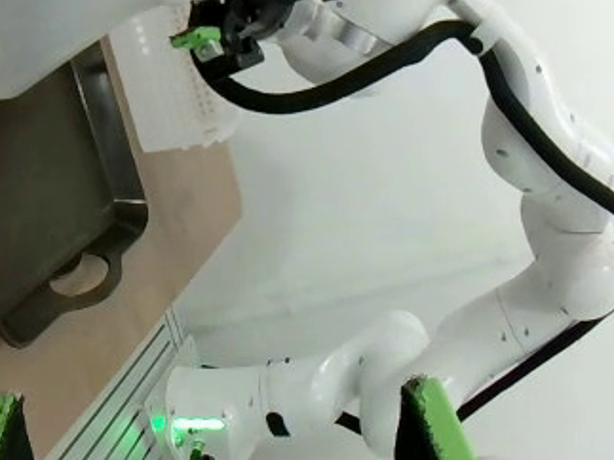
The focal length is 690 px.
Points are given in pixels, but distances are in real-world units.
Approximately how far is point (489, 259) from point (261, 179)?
0.645m

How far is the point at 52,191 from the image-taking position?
0.533 meters

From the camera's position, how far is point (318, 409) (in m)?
1.015

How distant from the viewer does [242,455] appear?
3.467ft

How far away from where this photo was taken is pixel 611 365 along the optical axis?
1752 millimetres

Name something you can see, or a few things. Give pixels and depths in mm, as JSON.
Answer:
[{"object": "standing flask", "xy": [48, 27], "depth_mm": 411}]

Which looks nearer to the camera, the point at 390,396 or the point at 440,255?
the point at 390,396

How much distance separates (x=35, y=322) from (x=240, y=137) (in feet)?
4.561

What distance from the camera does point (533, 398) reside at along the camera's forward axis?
1.825m

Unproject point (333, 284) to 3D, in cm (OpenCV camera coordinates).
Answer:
(7.5, 14.9, 189.8)

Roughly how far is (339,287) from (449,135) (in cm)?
51.4

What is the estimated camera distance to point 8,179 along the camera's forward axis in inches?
18.51

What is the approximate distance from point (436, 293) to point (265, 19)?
1.429 meters

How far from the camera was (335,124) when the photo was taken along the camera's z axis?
1748 mm

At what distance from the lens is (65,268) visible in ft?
1.744

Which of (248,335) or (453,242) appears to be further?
(248,335)

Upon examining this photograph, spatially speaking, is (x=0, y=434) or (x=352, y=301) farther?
(x=352, y=301)

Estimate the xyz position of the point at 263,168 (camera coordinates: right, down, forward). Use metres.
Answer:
(-0.114, -0.163, 1.816)
